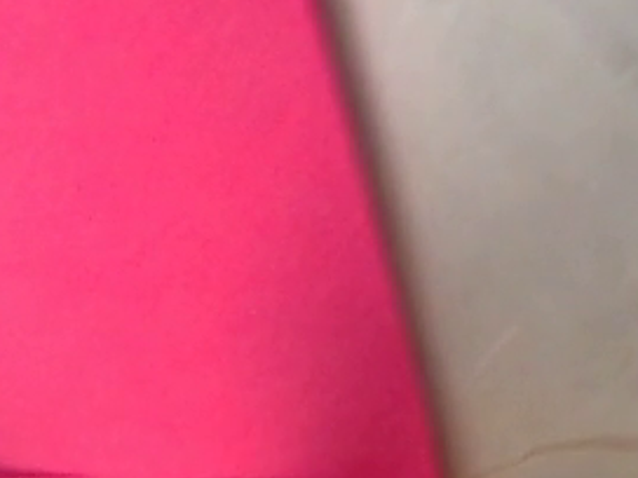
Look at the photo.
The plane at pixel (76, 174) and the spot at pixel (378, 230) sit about 3.6 cm from each other.
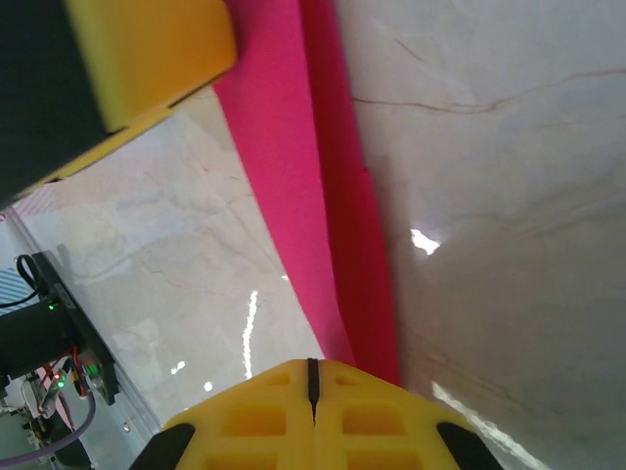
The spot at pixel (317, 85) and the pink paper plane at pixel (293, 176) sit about 2.2 cm from each other.
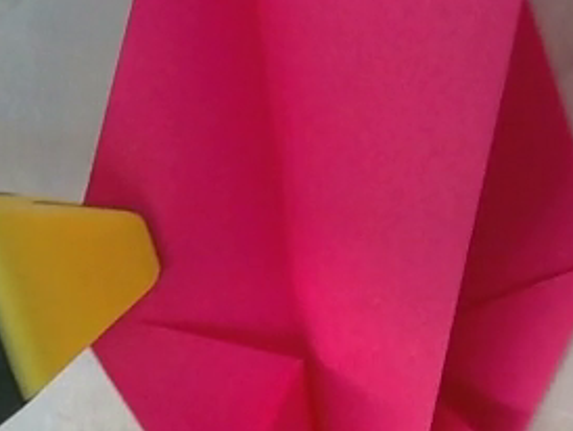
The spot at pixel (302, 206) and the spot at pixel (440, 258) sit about 3.5 cm from each other.
